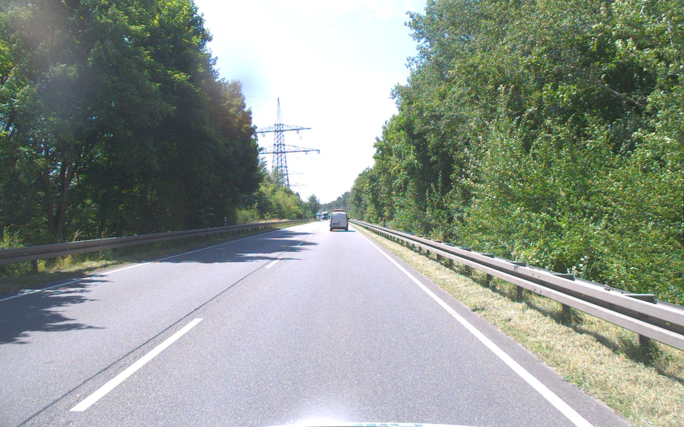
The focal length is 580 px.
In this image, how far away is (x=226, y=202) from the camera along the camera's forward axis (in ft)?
181

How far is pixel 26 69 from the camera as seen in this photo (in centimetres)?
2047

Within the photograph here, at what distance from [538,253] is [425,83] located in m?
22.6

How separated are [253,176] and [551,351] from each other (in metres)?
41.7

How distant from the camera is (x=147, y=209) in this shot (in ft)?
98.5

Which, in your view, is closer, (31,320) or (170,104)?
(31,320)

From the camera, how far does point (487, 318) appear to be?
853 cm

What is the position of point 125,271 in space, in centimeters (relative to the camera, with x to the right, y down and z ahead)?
(-587, 155, 1520)

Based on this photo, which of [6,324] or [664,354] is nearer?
[664,354]

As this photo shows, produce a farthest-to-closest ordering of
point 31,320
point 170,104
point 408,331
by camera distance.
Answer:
1. point 170,104
2. point 31,320
3. point 408,331

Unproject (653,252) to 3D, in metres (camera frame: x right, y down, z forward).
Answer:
(5.34, 0.71, 10.05)

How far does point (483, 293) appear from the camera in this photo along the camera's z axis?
1048 centimetres

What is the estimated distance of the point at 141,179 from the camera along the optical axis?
32.0 metres

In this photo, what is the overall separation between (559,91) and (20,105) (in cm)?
1679

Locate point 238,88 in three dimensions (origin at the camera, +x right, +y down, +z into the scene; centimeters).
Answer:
(-923, -977, 4848)

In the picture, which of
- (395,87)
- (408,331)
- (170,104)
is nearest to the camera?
(408,331)

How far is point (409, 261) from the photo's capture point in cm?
1854

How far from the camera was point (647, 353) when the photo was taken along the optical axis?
5727 mm

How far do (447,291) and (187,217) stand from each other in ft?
105

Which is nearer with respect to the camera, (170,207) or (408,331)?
(408,331)

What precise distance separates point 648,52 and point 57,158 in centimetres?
2384

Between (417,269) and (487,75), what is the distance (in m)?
7.23

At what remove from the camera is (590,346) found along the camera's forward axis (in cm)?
629
